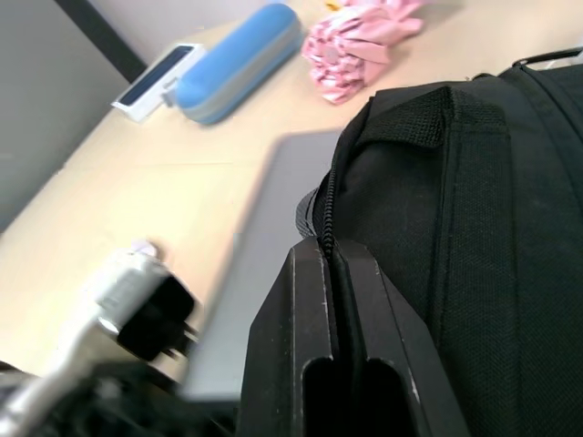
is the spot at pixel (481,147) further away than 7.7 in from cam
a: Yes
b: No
b: No

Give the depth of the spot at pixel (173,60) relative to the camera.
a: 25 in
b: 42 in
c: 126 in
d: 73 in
a: 25 in

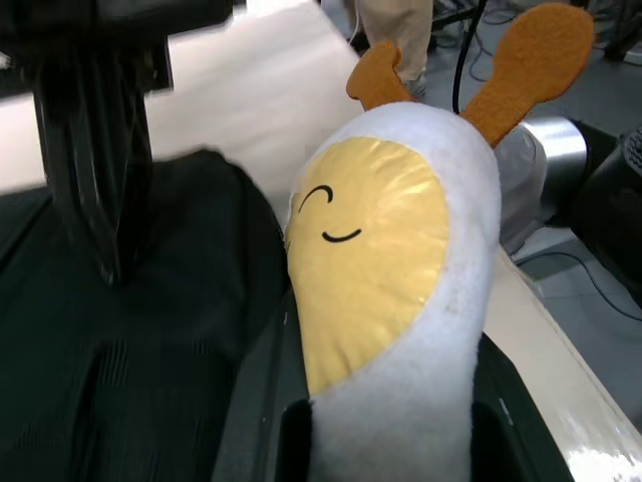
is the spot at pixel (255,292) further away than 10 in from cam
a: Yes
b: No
b: No

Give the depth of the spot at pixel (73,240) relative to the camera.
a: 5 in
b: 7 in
a: 5 in

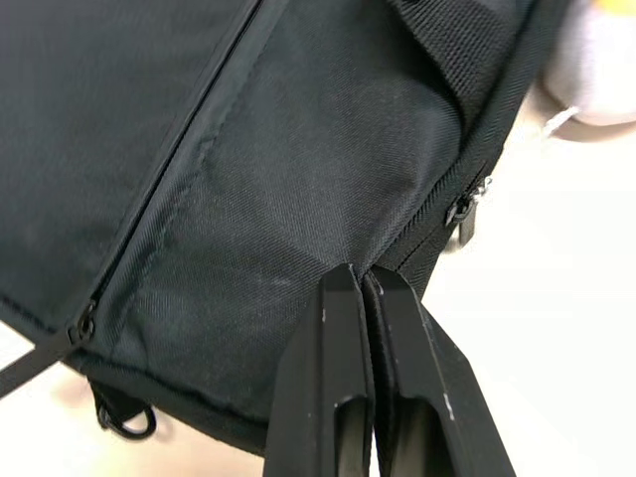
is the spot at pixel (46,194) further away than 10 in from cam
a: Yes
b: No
b: No

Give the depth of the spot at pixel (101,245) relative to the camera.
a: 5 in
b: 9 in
a: 5 in

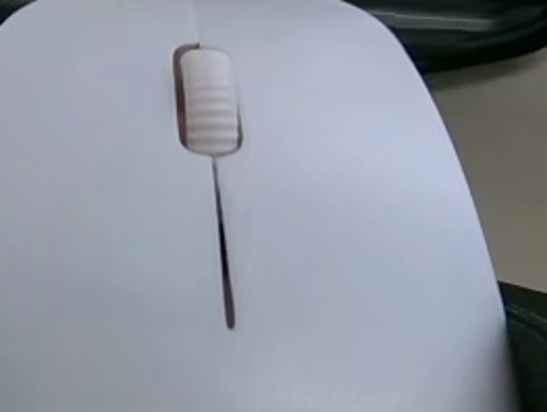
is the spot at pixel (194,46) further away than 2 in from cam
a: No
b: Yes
b: Yes

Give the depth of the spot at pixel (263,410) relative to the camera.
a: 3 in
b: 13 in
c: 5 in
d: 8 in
a: 3 in

